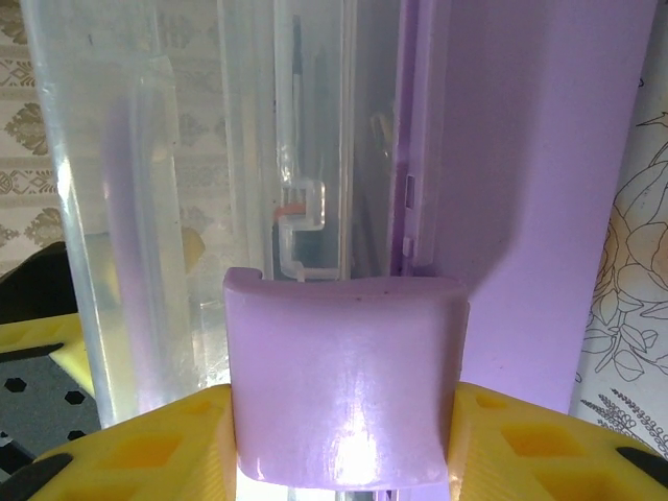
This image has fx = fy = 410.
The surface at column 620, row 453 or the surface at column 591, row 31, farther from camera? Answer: surface at column 591, row 31
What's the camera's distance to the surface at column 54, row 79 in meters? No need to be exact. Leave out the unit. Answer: 0.09
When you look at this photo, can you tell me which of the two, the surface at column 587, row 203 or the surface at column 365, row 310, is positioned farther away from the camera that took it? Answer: surface at column 587, row 203
